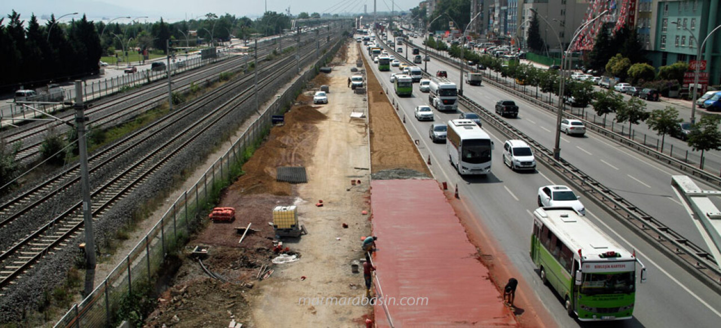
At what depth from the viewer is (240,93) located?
74.1m

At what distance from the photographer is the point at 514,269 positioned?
2191 centimetres

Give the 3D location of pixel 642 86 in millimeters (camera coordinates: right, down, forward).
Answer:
(35297, -9697, 75500)

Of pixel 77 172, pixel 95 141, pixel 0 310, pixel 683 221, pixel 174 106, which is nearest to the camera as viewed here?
pixel 0 310

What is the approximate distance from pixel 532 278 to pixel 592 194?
11125 millimetres

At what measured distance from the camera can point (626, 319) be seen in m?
18.0

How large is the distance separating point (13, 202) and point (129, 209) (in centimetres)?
602

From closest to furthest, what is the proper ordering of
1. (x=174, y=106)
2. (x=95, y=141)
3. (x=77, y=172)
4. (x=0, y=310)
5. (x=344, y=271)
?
(x=0, y=310)
(x=344, y=271)
(x=77, y=172)
(x=95, y=141)
(x=174, y=106)

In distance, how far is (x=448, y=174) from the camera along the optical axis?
3622cm

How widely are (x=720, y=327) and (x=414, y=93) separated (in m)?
60.2

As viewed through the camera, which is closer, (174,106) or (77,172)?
(77,172)

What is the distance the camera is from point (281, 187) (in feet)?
109

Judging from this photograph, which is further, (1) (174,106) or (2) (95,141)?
(1) (174,106)

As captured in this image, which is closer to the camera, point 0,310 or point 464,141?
point 0,310

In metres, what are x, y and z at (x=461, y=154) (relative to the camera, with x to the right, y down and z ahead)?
(5.81, -0.57, 34.88)

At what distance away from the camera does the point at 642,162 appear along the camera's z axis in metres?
38.9

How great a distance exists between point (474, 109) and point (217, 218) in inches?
1458

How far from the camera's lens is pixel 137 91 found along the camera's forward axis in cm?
7400

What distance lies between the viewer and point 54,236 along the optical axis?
2375 centimetres

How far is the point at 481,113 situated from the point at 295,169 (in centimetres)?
2465

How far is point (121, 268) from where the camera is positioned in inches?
735

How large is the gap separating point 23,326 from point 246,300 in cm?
626

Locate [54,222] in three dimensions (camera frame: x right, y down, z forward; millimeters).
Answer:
(-12795, 2465, 25250)
